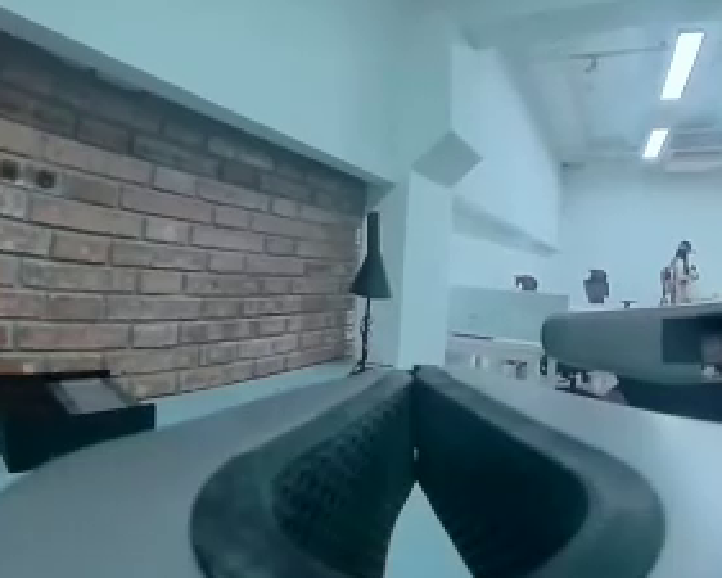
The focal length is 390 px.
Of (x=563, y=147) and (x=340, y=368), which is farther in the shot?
(x=563, y=147)

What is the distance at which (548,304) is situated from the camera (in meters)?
1.758

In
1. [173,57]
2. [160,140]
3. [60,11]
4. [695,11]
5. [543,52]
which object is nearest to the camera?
[60,11]

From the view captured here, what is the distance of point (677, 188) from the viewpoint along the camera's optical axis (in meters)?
3.968

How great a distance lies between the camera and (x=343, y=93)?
1.088 metres

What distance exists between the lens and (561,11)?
1.108 metres

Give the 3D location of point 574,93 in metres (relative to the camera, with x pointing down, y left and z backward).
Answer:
(-1.921, -2.196, -3.260)

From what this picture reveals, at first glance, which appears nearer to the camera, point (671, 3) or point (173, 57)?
point (173, 57)

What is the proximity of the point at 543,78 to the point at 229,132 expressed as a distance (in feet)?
10.981

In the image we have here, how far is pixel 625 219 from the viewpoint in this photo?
4.387 m

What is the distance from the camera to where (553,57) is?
2.688m

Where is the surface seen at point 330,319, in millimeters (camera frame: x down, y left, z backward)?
(110, 108, -1410)

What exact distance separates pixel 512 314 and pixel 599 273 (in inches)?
134.05

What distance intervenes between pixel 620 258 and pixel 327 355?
15.291ft

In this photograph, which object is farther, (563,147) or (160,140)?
(563,147)

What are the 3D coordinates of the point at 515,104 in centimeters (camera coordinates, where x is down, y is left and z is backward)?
(-159.5, -136.4, -298.1)

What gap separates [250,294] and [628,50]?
339.5 cm

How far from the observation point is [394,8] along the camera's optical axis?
1247 millimetres

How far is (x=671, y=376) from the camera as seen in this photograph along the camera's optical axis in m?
0.135

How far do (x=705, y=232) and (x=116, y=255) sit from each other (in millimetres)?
5764

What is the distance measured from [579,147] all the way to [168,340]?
5.031 m

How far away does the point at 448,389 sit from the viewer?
0.103m

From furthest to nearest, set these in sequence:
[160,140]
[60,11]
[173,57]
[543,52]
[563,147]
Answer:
[563,147], [543,52], [160,140], [173,57], [60,11]
